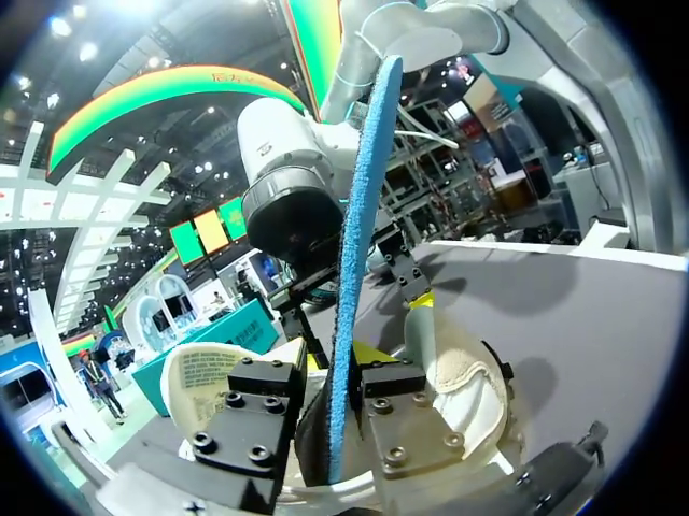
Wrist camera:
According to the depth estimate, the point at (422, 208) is eight feet from the camera.
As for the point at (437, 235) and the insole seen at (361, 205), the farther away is the point at (437, 235).
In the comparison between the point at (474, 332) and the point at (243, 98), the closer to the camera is the point at (474, 332).
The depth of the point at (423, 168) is seven feet.
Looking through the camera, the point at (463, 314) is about one foot away.
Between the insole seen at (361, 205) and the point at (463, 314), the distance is one foot.
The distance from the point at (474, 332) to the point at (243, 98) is eighteen feet.
